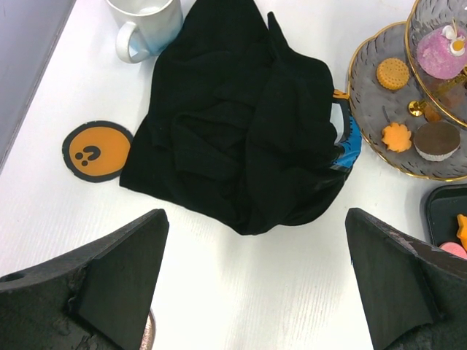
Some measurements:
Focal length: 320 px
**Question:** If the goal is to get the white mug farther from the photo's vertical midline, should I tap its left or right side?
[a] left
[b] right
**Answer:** b

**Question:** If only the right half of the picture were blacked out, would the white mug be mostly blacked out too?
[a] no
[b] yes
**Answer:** a

